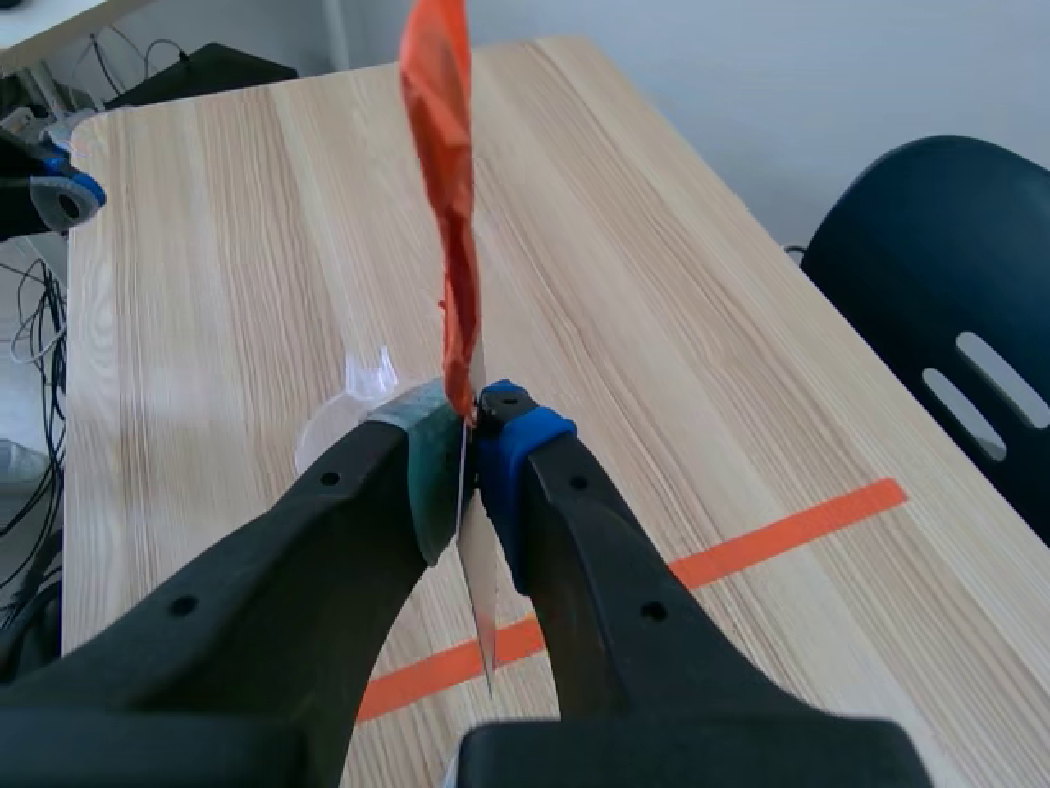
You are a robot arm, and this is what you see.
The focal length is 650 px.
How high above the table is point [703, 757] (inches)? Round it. 14 in.
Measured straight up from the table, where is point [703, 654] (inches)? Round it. 13 in.
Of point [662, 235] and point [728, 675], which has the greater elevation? Point [728, 675].
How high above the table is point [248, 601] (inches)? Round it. 13 in.
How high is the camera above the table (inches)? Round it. 16 in.
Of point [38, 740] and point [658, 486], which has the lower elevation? Point [658, 486].
